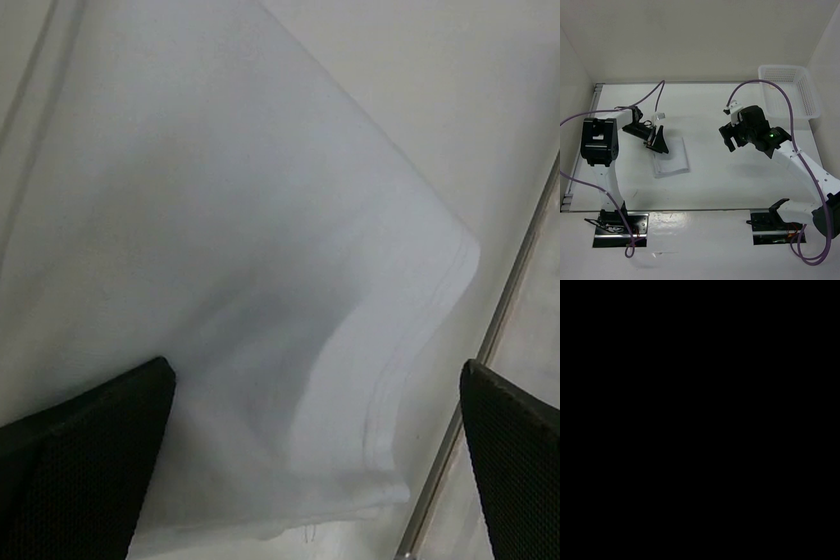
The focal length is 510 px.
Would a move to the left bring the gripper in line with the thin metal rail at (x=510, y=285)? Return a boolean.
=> False
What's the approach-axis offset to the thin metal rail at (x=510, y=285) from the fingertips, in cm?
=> 19.2
